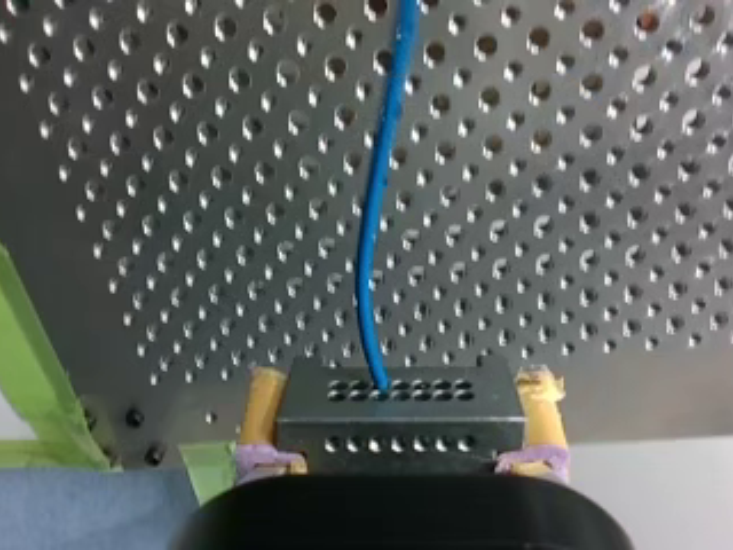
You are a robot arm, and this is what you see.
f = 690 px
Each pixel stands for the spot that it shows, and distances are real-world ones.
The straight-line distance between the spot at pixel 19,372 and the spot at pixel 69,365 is 3.1 cm.
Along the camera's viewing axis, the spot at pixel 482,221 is 31.2 cm out.
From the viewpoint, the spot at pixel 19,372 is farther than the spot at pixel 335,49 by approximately 11.0 cm.
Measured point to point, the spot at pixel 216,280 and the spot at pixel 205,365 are 5.6 cm apart.
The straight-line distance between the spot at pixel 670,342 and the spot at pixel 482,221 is 11.6 cm.
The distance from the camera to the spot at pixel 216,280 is 34.2 cm.
